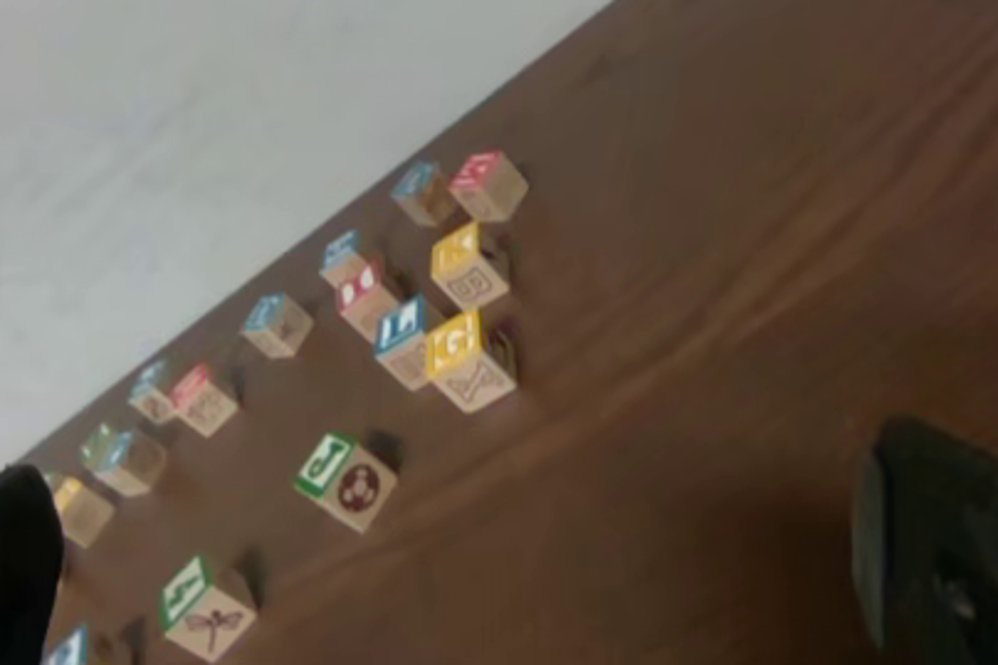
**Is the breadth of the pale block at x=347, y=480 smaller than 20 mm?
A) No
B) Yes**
A)

